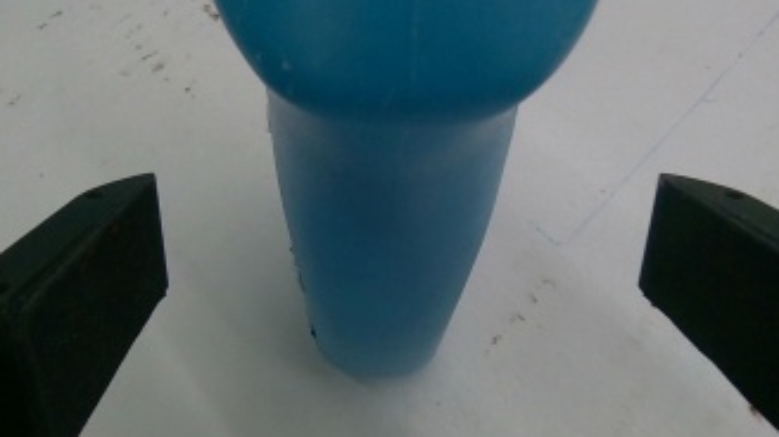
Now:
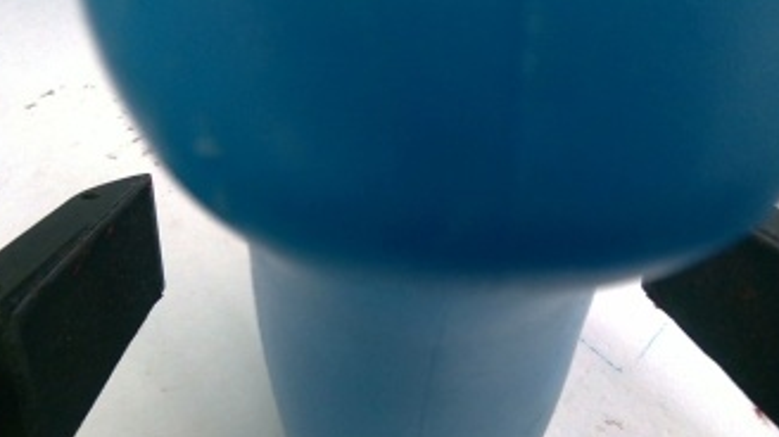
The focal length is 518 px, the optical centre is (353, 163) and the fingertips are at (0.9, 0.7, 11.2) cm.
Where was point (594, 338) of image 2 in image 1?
[541, 220]
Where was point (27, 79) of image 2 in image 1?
[34, 0]
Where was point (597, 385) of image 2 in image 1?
[539, 255]
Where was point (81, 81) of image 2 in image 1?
[87, 2]
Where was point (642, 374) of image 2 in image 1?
[575, 247]
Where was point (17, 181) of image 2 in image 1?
[42, 96]
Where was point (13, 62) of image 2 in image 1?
out of view
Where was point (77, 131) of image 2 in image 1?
[90, 50]
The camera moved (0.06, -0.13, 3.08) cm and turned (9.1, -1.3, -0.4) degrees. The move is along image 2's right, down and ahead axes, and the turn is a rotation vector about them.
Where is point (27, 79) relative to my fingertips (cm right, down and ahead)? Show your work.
In image 1: (34, 0)
Lens distortion: small
With the camera's turn undone = (34, 0) rotated by (-9.1, 1.3, 0.4) degrees = (62, 86)
Disparity in x = 62 - 27 = 35 px
Pixels from centre = 62 - 353 = -291 px
Depth = (focal length * move right - pixels from centre * move ahead) / disparity = (518 * 0.06 - (-291) * 3.08) / 35 = (31.08 - (-896.28)) / 35 = 927.36 / 35 = 26.5 cm
Right of the camera = (x - centre x) * depth / focal length = (27 - 353) * 26.5 / 518 = -16.7 cm
Down from the camera = (y - centre y) * depth / focal length = (79 - 163) * 26.5 / 518 = -4.3 cm
From the fingertips = (right, down, depth) - fingertips = (-16.7, -4.3, 26.5) - (0.9, 0.7, 11.2) = (-17.6, -5.0, 15.3) cm
Would the fingertips close on that exact spot? no
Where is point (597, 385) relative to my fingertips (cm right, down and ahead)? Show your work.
In image 1: (539, 255)
Lens distortion: small
With the camera's turn undone = (539, 255) rotated by (-9.1, 1.3, 0.4) degrees = (560, 346)
Disparity in y = 346 - 385 = -39 px
Pixels from centre = 346 - 163 = 183 px
Depth = (focal length * move down - pixels from centre * move ahead) / disparity = (518 * (-0.13) - 183 * 3.08) / (-39) = (-67.34 - 563.64) / (-39) = -630.98 / (-39) = 16.2 cm
Right of the camera = (x - centre x) * depth / focal length = (597 - 353) * 16.2 / 518 = 7.6 cm
Down from the camera = (y - centre y) * depth / focal length = (385 - 163) * 16.2 / 518 = 6.9 cm
From the fingertips = (right, down, depth) - fingertips = (7.6, 6.9, 16.2) - (0.9, 0.7, 11.2) = (6.7, 6.2, 5.0) cm
Would the fingertips close on that exact spot? no
